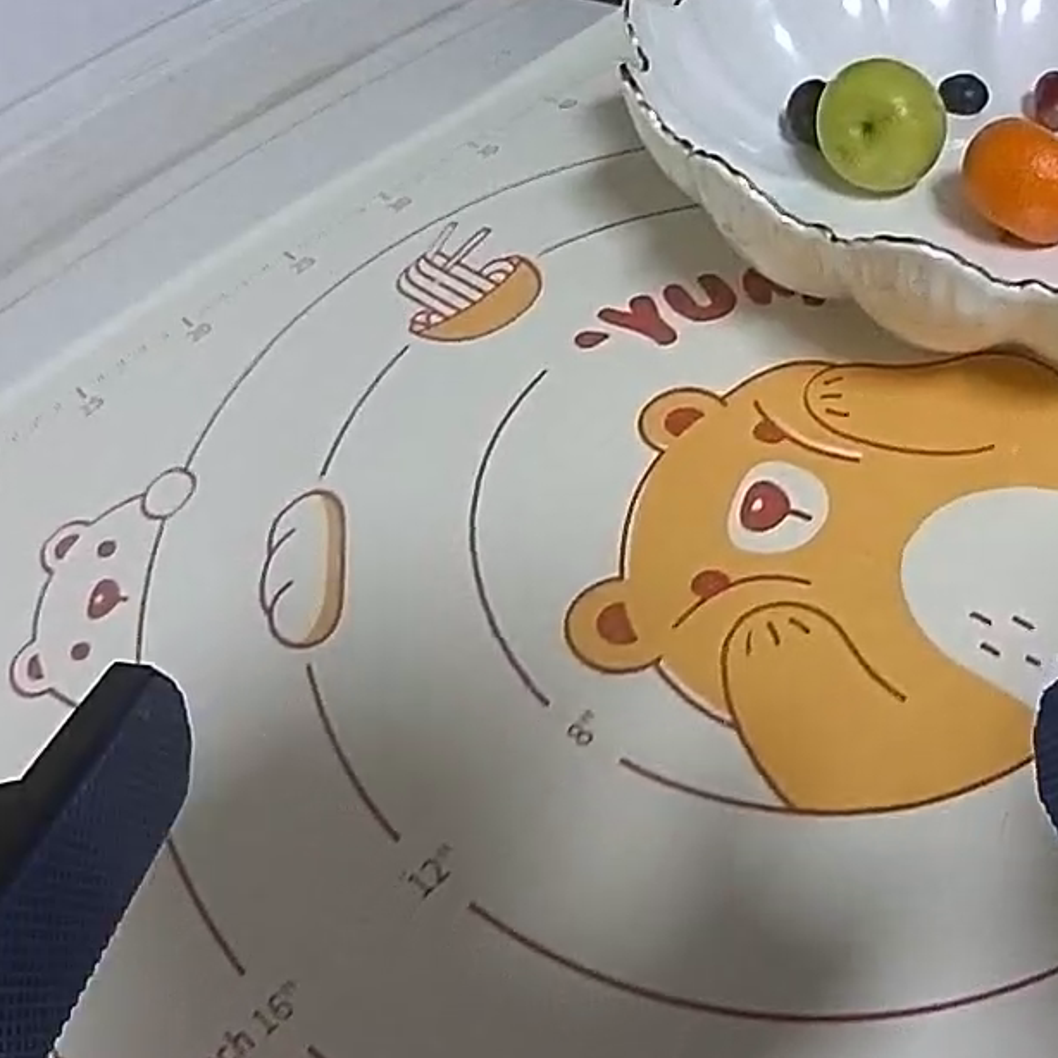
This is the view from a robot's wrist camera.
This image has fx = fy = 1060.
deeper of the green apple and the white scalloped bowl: the white scalloped bowl
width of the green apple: 4.7 centimeters
